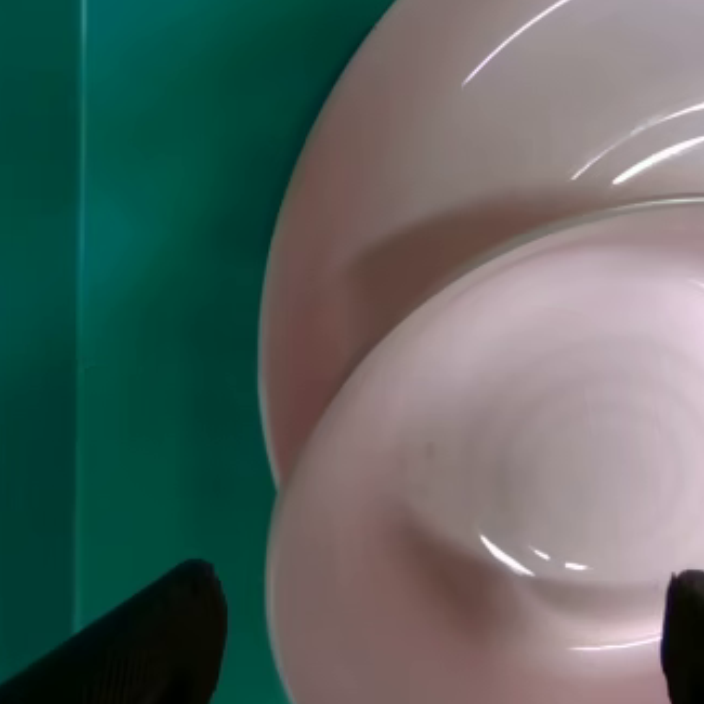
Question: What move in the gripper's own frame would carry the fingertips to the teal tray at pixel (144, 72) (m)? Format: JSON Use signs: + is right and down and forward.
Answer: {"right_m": -0.056, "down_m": -0.061, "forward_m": 0.069}

